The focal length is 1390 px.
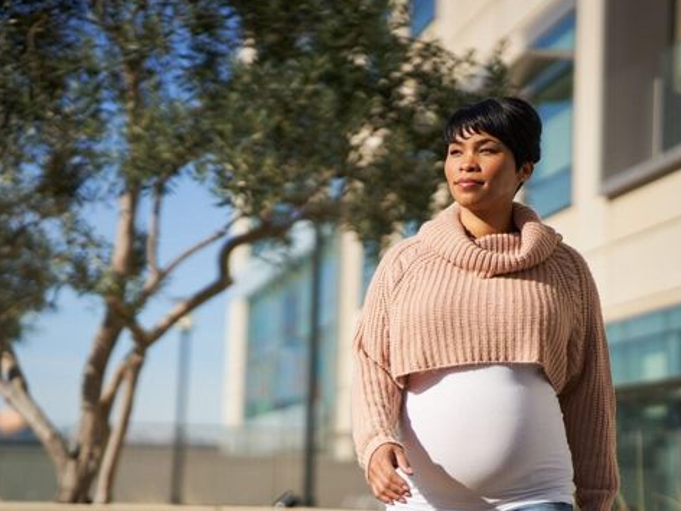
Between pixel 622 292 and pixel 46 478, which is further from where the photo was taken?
pixel 46 478

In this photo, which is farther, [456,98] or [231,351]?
[231,351]

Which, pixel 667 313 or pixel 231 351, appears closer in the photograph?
pixel 667 313

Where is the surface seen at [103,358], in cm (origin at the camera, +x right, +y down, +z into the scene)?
(-167, 73, 979)

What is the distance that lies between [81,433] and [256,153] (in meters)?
2.48

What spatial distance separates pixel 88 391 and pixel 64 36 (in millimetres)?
2475

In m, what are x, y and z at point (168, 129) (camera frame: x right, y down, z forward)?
(-1.05, -0.77, 8.46)

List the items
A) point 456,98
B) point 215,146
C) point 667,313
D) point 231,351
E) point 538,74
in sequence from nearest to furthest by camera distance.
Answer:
point 215,146 < point 456,98 < point 667,313 < point 538,74 < point 231,351

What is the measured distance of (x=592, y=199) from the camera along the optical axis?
773 inches

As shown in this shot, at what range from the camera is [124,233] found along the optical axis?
32.7 feet

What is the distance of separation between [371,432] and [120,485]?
28578 mm

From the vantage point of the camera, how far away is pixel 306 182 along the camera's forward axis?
31.6 ft

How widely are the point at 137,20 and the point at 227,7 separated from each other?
2.22ft

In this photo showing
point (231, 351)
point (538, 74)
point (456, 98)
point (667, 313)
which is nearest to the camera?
point (456, 98)

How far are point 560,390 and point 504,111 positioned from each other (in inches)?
24.5

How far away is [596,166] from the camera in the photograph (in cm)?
1942

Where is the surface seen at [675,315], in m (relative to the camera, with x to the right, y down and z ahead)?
(4.24, 0.76, 17.54)

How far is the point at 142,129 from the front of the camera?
854 cm

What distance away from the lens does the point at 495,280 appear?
2936 millimetres

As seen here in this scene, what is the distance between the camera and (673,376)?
18.1 m

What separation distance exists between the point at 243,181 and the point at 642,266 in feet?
35.8

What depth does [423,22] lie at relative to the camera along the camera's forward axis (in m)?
28.9

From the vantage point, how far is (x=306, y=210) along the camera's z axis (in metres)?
9.91
